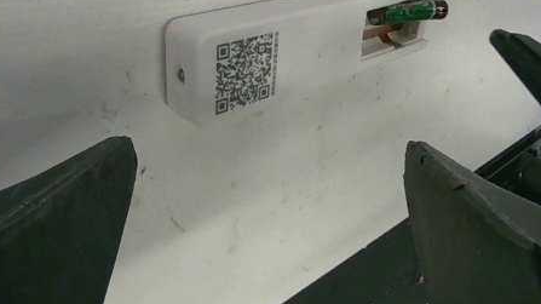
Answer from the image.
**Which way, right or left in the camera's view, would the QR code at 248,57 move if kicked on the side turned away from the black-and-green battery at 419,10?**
right

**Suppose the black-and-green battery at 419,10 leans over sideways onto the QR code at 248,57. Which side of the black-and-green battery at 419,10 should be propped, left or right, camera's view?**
left

